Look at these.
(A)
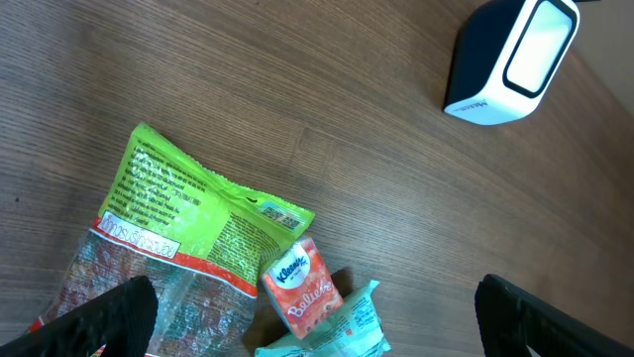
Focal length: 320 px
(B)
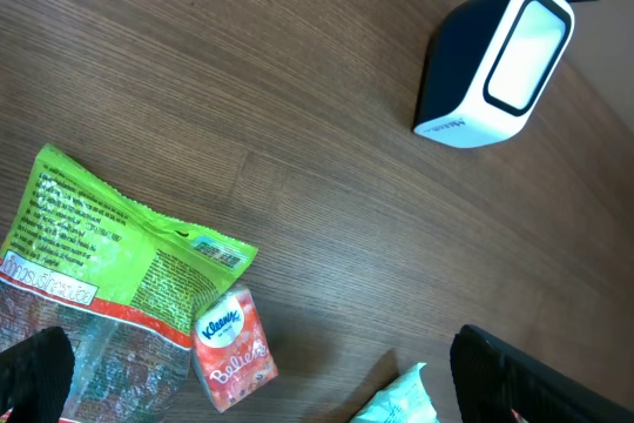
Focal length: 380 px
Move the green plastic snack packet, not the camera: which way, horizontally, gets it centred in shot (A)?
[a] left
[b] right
[b] right
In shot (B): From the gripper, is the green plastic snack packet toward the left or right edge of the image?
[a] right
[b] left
[b] left
